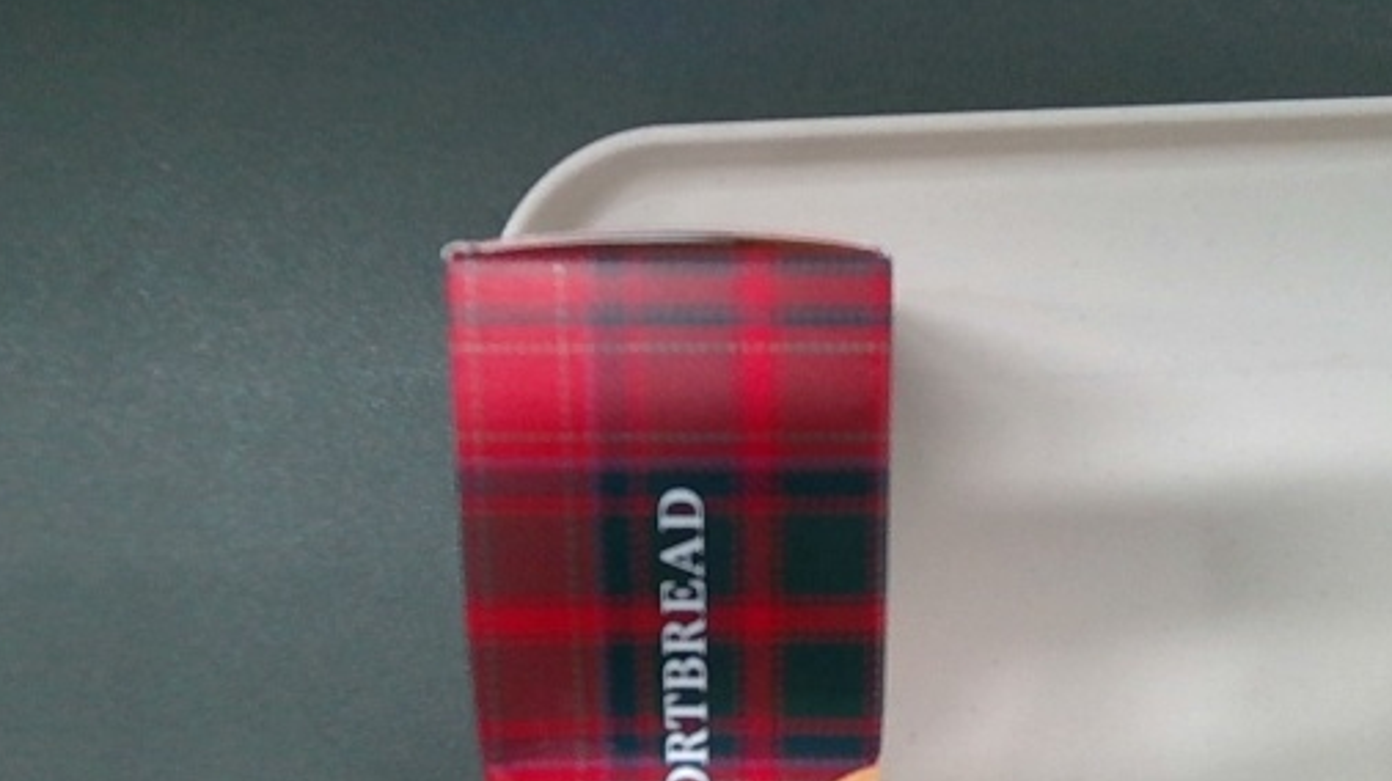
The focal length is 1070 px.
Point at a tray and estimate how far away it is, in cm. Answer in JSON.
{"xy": [1283, 397], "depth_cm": 21.4}
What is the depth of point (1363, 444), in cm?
21.5
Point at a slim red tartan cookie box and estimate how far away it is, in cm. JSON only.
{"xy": [672, 402], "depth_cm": 9.7}
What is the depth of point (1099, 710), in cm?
21.7
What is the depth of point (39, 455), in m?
0.200
